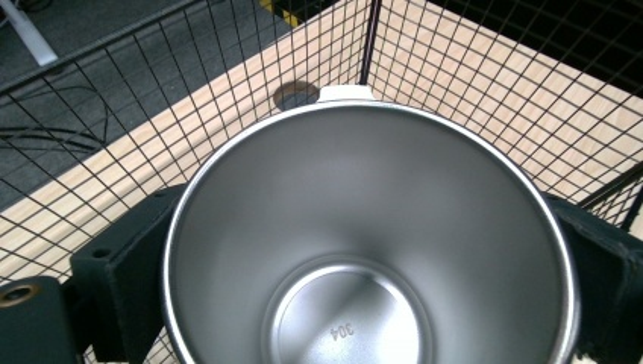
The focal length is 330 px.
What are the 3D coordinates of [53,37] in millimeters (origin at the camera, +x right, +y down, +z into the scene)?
(-1199, -650, 1467)

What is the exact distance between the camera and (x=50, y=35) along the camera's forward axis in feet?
4.826

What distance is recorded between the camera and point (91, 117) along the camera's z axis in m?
1.179

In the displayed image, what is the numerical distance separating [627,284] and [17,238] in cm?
36.4

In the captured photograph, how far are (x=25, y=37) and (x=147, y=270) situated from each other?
1873 millimetres

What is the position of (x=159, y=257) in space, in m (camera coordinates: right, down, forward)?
(-0.036, 0.017, 0.073)

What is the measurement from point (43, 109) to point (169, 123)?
4.118ft

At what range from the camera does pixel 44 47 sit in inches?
52.99

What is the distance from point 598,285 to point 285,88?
0.330m

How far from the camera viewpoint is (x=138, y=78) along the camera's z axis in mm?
1315

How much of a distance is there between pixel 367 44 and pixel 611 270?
0.256 m

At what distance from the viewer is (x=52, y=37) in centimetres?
146.7

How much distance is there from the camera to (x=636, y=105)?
0.368 meters

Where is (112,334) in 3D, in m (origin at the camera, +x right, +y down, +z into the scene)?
(-0.040, 0.029, 0.062)

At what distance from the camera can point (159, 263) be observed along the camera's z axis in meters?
0.070

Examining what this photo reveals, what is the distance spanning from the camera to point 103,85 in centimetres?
130.2

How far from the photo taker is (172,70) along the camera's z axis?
1.334 meters
